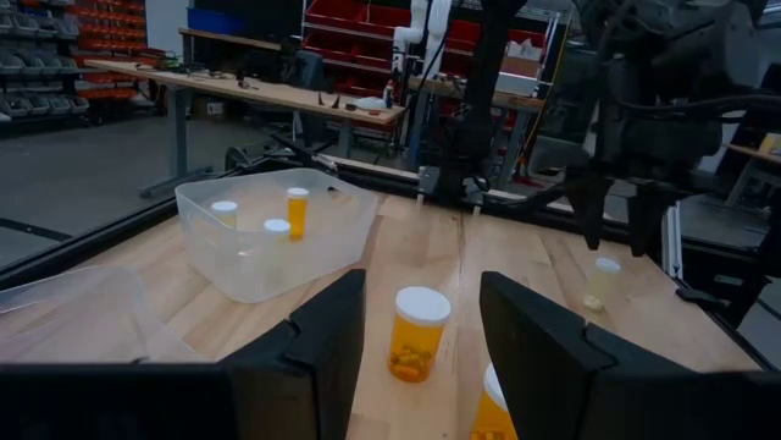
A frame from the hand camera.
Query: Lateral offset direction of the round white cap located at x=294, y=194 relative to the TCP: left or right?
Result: left
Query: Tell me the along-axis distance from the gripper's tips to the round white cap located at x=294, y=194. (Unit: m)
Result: 0.389
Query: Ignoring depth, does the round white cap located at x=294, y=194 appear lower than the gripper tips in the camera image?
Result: no
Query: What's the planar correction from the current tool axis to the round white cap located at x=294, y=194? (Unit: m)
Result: 0.138 to the left, 0.082 down
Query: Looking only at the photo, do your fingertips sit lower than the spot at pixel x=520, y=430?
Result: no
